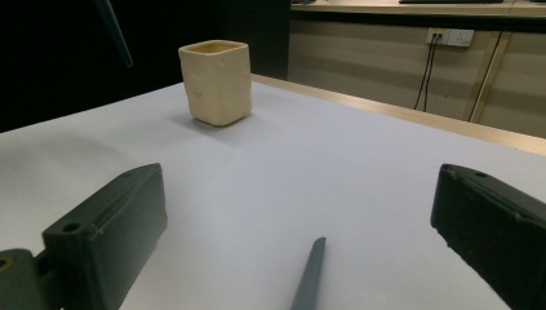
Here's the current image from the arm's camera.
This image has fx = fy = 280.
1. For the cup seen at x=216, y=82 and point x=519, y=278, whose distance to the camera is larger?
the cup seen at x=216, y=82
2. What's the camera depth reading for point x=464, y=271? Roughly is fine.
8 inches
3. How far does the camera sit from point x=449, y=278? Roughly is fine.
8 inches
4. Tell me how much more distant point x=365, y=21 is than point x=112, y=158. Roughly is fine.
28 inches
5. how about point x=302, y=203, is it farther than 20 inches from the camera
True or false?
false
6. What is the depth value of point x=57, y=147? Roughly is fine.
15 inches
